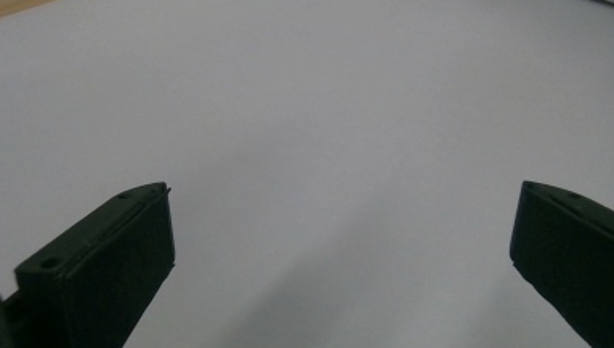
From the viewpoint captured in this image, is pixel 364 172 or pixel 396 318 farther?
pixel 364 172

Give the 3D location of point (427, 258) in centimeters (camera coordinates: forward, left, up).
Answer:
(15.6, -5.4, -3.8)

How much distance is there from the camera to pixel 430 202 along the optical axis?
0.175 metres

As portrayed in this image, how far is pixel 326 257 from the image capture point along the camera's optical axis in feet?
0.513

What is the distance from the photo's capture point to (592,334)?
70mm

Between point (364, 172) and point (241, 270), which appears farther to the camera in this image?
point (364, 172)

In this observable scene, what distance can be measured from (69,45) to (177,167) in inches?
6.17

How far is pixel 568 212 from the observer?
7.4 centimetres

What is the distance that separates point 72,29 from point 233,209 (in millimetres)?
220

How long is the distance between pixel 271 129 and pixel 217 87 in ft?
0.176

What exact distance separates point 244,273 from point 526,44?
0.266 m

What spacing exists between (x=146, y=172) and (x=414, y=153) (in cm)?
14.6

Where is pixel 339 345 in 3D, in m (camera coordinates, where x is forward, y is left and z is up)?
(0.134, -0.012, -0.066)

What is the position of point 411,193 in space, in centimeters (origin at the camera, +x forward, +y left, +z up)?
(17.8, -5.3, -1.0)

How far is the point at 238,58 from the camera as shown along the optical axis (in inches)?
9.75

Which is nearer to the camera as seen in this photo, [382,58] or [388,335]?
[388,335]

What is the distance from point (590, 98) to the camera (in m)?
0.226

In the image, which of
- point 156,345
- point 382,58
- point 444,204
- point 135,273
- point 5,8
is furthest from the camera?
point 5,8

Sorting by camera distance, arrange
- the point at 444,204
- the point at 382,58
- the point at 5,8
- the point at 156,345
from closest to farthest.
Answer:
the point at 156,345
the point at 444,204
the point at 382,58
the point at 5,8

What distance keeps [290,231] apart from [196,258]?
4.4 cm

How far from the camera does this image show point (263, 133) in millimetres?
203

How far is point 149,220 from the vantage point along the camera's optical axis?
0.078 metres

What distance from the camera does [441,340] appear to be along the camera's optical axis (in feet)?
0.444
